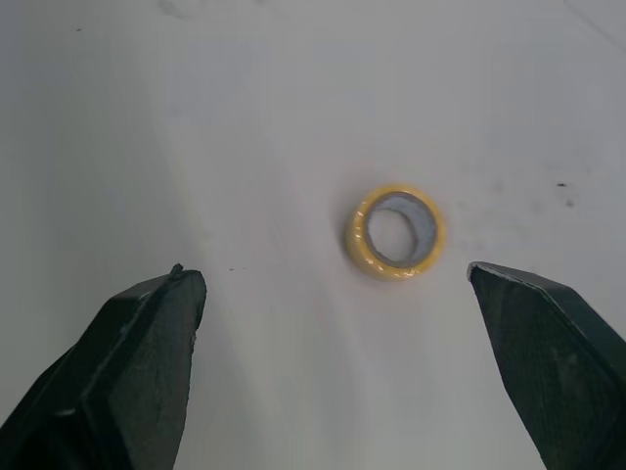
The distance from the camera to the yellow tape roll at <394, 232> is 191 mm.
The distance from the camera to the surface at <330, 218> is 190 mm.
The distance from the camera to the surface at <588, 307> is 66 mm.
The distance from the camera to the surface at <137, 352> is 62 mm.
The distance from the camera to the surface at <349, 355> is 174 mm.
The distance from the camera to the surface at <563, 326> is 65 mm.
